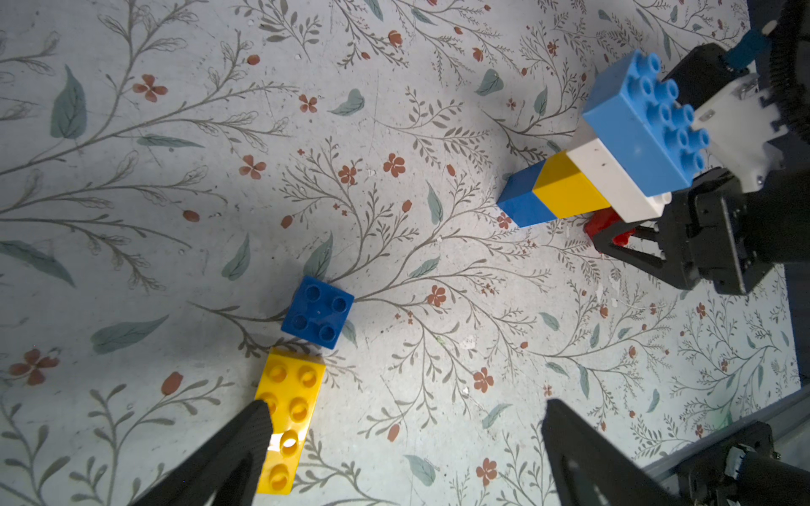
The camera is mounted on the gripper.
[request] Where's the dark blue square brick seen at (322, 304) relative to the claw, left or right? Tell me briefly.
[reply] Left, as far as I can tell.
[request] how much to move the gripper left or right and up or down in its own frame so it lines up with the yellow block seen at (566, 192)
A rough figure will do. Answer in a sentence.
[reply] Shift 11 cm to the right and 4 cm up.
